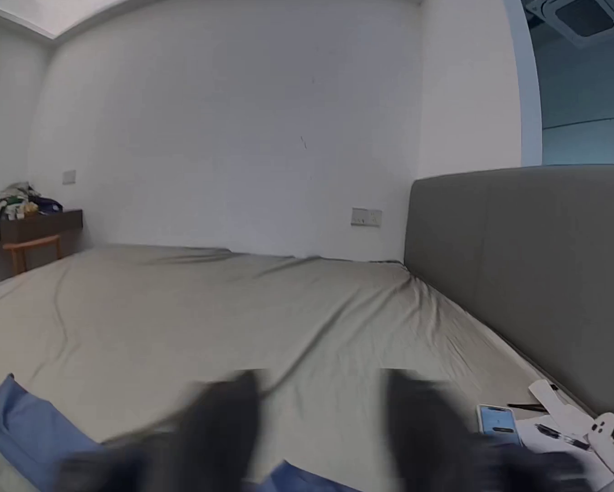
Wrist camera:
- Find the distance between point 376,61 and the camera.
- 128.5 cm.
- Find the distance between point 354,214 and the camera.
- 145.3 cm.
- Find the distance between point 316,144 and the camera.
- 138.9 cm.
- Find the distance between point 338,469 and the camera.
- 25.7 cm.
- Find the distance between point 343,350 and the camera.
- 56.4 cm.
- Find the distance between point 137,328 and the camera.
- 56.4 cm.
